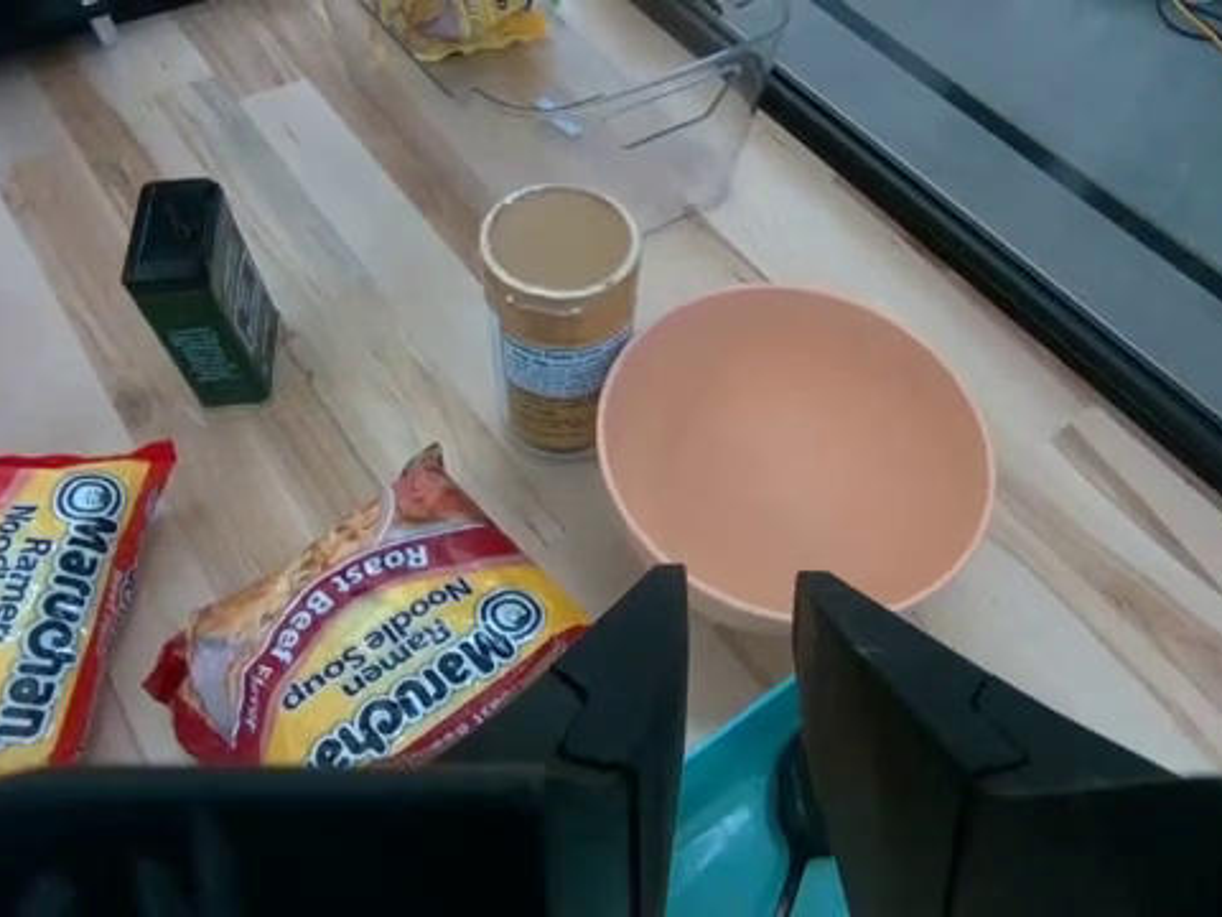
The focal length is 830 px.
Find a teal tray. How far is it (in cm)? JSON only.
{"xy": [731, 841], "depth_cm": 29.4}
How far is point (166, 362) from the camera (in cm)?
38.6
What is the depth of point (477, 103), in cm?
50.6
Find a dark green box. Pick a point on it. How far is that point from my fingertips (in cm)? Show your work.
Where the fingertips would meet: pixel (748, 602), depth ≈ 10.9 cm
Dark green box: pixel (194, 284), depth ≈ 31.3 cm
Ahead = object depth - fingertip depth = 31.3 - 10.9 = 20.4 cm
Right of the fingertips ≈ -19.0 cm
Down from the fingertips ≈ -8.6 cm
Straight-line distance = √(ahead² + right² + down²) = √(20.4² + (-19.0)² + (-8.6)²) = 29.2 cm
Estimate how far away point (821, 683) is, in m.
0.09
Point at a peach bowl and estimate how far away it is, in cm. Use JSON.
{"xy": [795, 441], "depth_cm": 37.3}
